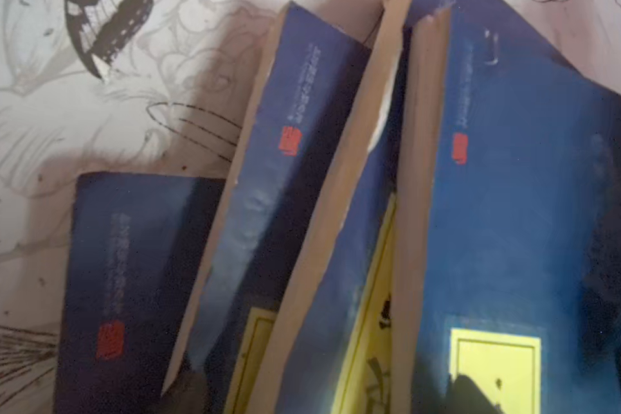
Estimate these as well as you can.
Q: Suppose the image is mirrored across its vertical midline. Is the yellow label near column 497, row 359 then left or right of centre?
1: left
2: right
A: 1
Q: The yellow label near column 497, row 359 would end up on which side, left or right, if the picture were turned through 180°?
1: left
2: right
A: 1
